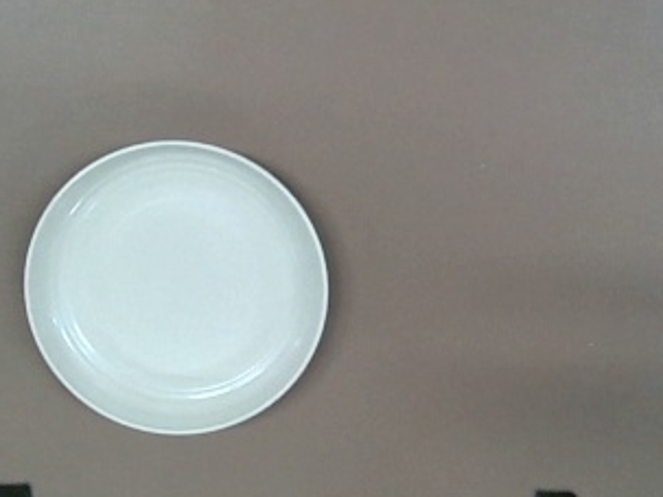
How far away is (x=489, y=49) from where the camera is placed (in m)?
0.550

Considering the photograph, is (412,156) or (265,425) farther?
(265,425)

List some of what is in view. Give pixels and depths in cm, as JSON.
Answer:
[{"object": "beige plate", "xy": [178, 287], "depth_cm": 57.9}]

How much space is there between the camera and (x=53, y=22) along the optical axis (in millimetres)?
548

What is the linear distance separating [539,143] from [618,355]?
0.160 m

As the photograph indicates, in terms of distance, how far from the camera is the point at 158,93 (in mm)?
557

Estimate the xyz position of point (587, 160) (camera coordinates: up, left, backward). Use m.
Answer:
(0.059, -0.172, -0.565)

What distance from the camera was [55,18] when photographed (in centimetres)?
54.7

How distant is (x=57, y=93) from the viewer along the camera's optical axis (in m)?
0.557

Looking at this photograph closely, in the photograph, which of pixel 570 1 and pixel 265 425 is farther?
pixel 265 425

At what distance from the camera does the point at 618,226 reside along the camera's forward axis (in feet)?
1.882

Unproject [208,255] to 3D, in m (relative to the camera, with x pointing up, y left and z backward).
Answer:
(-0.004, 0.082, -0.573)

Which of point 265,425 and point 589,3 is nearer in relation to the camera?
point 589,3

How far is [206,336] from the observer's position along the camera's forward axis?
23.06 inches

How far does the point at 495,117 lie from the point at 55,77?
0.958 feet

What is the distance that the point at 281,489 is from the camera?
613mm

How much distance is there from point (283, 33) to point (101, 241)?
184 millimetres

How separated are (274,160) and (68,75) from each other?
0.480 ft
